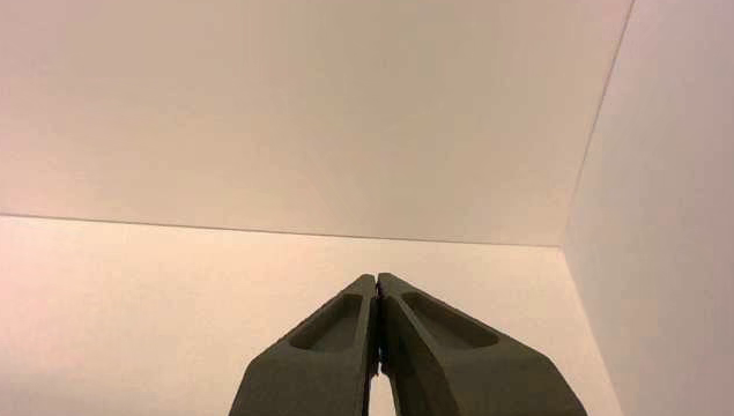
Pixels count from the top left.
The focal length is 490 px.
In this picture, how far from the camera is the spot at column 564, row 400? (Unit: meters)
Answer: 0.074 m.
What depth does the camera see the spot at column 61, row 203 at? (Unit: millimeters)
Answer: 720 mm.
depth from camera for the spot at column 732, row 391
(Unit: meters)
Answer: 0.400 m.
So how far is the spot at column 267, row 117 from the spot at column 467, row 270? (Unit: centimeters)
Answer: 34.3 cm.
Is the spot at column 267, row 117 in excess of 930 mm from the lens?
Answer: No.
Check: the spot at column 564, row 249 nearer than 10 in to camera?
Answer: No.
